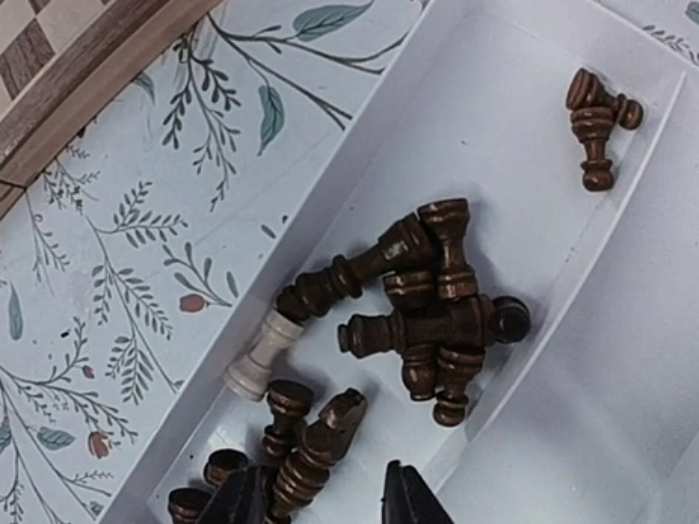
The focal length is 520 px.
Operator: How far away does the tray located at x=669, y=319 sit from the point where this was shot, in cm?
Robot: Roughly 15.7 cm from the viewpoint.
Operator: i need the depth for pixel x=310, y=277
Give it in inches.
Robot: Maybe 6.6 in.
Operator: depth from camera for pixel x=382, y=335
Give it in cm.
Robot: I'd estimate 15.1 cm.
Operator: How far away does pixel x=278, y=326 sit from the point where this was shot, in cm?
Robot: I'd say 16.9 cm.
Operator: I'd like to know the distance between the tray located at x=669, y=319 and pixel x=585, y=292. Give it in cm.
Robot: Best guess: 3.4 cm.
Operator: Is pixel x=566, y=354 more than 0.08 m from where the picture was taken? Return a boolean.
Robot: True
